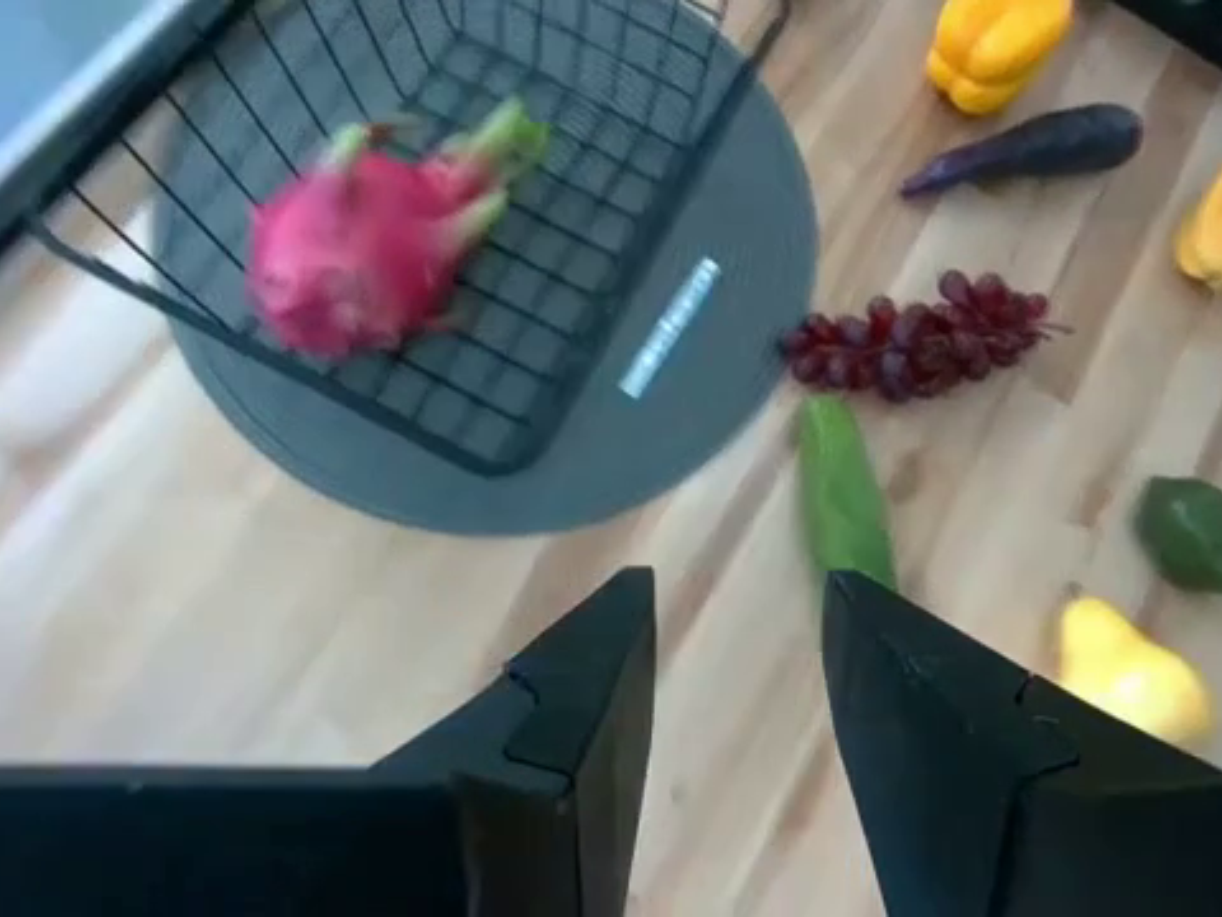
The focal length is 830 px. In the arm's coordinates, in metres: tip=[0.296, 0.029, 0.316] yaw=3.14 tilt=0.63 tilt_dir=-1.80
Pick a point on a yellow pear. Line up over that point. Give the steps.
Yellow pear: at (1121, 673)
Going straight down, the gripper lands at: (597, 671)
Gap right in the image: about 0.253 m
Gap up in the image: about -0.003 m
Image right, in the arm's axes = (cos(yaw), sin(yaw)) = (cos(3.14), sin(3.14)) = (-1.000, 0.002)
Image up, in the arm's axes = (-sin(yaw), cos(yaw)) = (-0.002, -1.000)
Move = gap right * image right + gap up * image up = 0.253 * (-1.000, 0.002) + (-0.003) * (-0.002, -1.000) = (-0.253, 0.004) m
Goal = tip + move = (0.296, 0.029) + (-0.253, 0.004) = (0.043, 0.033) m
Distance to move = sqrt((-0.253)^2 + 0.004^2) = 0.253 m
Already lined up (within 0.02 m)? 0.253 >= 0.02, so no
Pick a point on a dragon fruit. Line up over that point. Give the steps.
Dragon fruit: at (370, 227)
Going straight down, the gripper lands at: (597, 671)
Gap right in the image: about -0.111 m
Gap up in the image: about 0.190 m
Image right, in the arm's axes = (cos(yaw), sin(yaw)) = (cos(3.14), sin(3.14)) = (-1.000, 0.002)
Image up, in the arm's axes = (-sin(yaw), cos(yaw)) = (-0.002, -1.000)
Move = gap right * image right + gap up * image up = -0.111 * (-1.000, 0.002) + 0.190 * (-0.002, -1.000) = (0.111, -0.190) m
Goal = tip + move = (0.296, 0.029) + (0.111, -0.190) = (0.407, -0.161) m
Distance to move = sqrt(0.111^2 + (-0.190)^2) = 0.220 m
Already lined up (within 0.02 m)? 0.220 >= 0.02, so no
